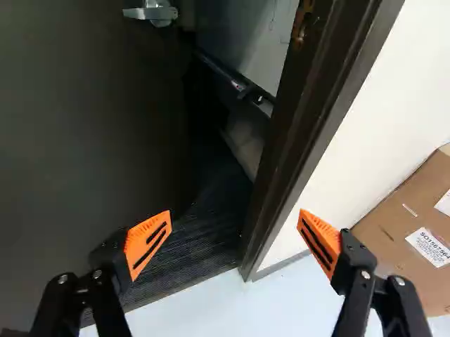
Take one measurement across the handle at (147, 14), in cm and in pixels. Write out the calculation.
Physical size: about 14.7 cm
Opposite edges: (123, 14), (178, 14)
Apparent size = 178 - 123 = 55 px
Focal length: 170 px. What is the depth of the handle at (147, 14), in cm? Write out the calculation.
Distance from the camera = focal length * physical size / apparent size = 170 * 14.7 / 55 = 45.4 cm
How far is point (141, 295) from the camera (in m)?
0.85
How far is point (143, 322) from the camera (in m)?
0.78
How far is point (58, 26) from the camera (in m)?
0.36
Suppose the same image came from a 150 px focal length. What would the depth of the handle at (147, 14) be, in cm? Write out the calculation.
Distance from the camera = focal length * physical size / apparent size = 150 * 14.7 / 55 = 40.1 cm
